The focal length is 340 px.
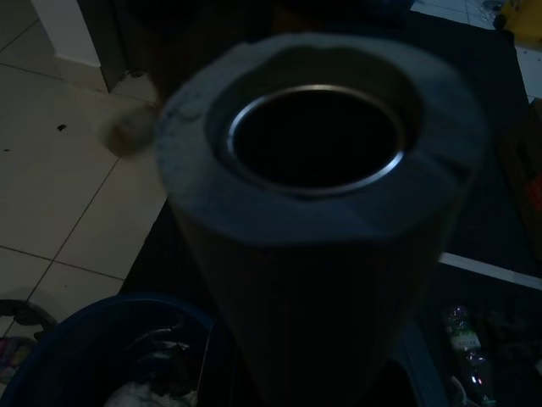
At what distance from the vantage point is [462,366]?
75.6 cm

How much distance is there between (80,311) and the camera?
45.5 cm

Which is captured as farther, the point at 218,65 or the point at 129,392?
the point at 129,392

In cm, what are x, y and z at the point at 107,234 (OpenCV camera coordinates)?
(-40.2, 7.4, 84.6)

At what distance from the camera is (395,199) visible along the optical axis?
0.04 m

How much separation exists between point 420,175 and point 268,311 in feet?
0.11

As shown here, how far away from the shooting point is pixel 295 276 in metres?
0.05

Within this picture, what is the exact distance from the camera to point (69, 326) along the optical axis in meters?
0.45

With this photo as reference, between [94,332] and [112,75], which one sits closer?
[94,332]

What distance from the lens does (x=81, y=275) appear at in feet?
2.60

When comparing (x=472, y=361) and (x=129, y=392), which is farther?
(x=472, y=361)

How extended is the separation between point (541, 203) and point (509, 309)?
32.3 centimetres

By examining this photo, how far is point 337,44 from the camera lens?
0.166ft

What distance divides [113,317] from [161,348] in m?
0.20

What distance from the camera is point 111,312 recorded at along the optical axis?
1.597 feet

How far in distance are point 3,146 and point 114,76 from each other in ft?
1.20

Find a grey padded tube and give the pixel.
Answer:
(329, 170)

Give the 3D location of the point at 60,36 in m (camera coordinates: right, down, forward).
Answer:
(-0.581, -0.464, 0.942)
